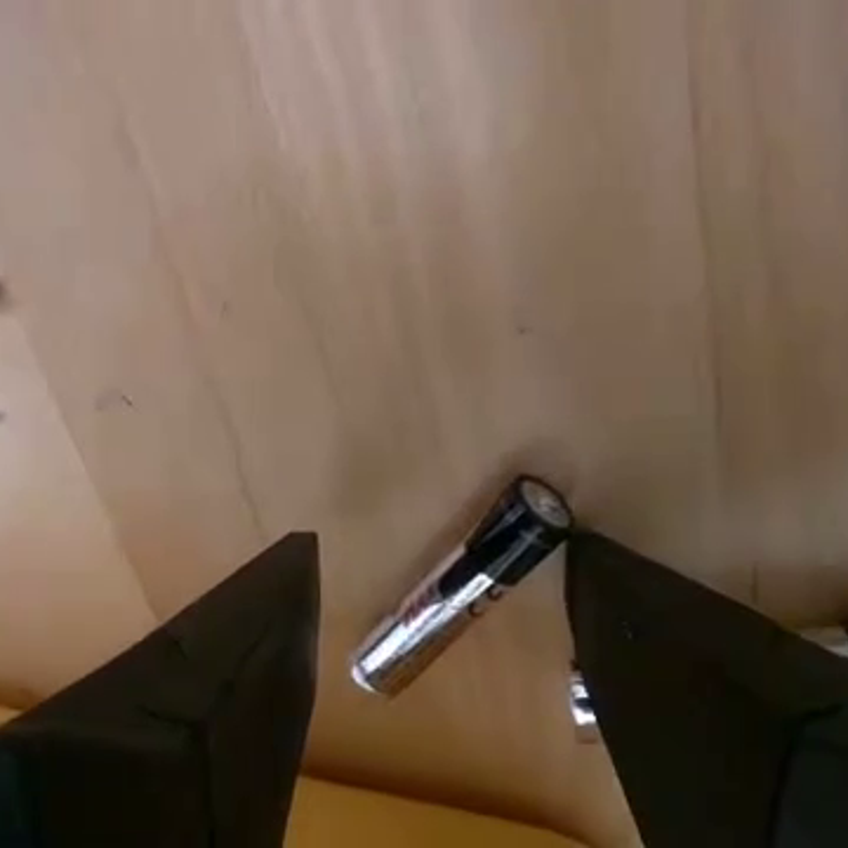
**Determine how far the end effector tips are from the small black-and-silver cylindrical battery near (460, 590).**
0.7 cm

